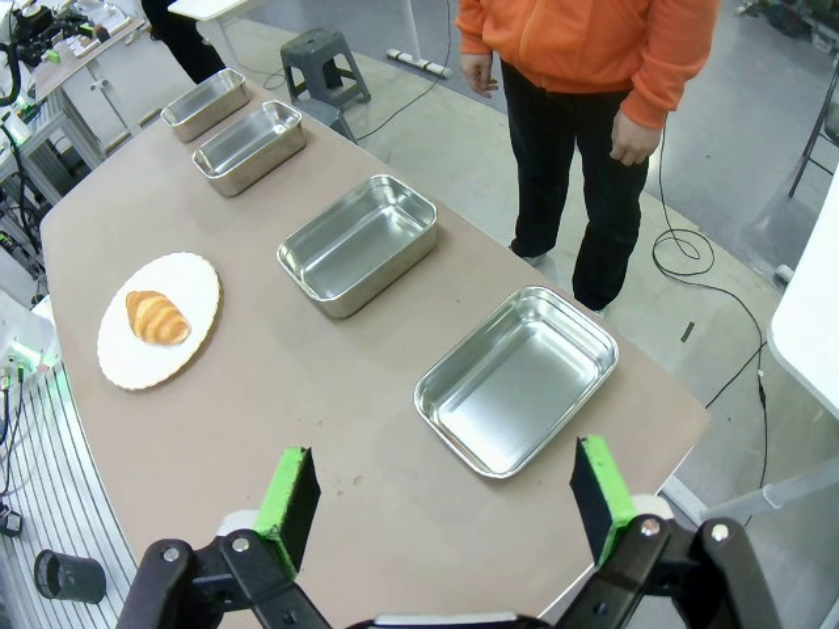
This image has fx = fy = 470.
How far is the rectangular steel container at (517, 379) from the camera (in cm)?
46.5
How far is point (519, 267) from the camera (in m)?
0.55
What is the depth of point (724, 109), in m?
1.83
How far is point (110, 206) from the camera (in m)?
0.80
